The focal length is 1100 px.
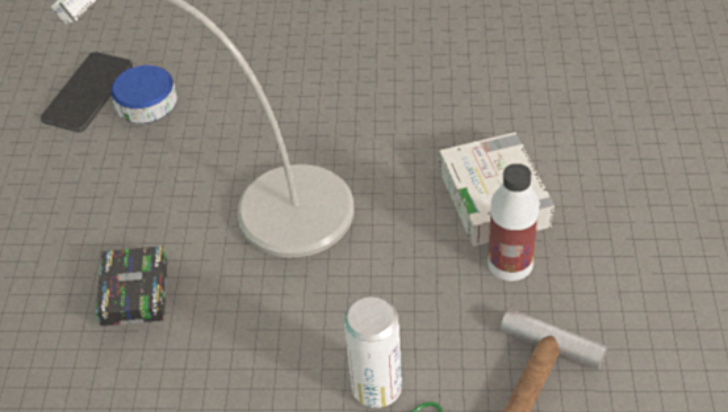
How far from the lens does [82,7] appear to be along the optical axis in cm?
117.6

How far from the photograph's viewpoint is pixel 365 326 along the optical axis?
1067 millimetres

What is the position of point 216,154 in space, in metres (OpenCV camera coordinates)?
(-0.191, -0.067, 1.413)

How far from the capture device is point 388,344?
3.525 ft

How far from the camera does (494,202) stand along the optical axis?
1.188 m

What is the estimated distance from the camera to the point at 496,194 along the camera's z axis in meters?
1.188

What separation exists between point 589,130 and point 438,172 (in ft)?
0.667

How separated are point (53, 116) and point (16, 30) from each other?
0.216 metres

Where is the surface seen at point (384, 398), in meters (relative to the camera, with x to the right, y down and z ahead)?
(0.021, 0.200, 1.144)

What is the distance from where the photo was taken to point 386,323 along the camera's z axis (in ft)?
3.505

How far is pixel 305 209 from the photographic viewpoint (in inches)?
52.00

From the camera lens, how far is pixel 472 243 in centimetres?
129.2

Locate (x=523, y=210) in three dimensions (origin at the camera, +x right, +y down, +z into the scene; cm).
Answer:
(16.9, 0.5, 117.4)

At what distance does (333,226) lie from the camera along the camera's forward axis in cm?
130.1
